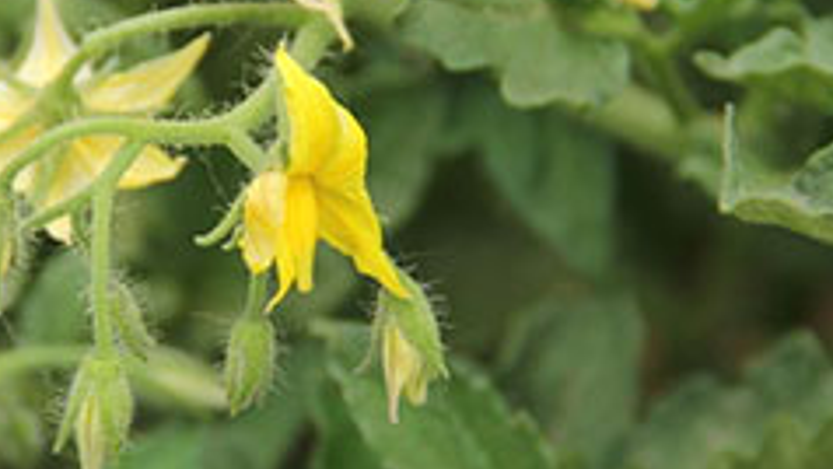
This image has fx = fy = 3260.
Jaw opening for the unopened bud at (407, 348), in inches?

0.2 in

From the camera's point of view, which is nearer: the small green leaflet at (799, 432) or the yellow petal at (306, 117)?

The yellow petal

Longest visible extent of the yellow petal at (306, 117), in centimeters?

1.1 cm

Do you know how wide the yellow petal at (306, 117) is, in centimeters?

0.4 cm

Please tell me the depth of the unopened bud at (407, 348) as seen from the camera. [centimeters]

29.5 cm

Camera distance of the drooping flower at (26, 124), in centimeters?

30.6 cm

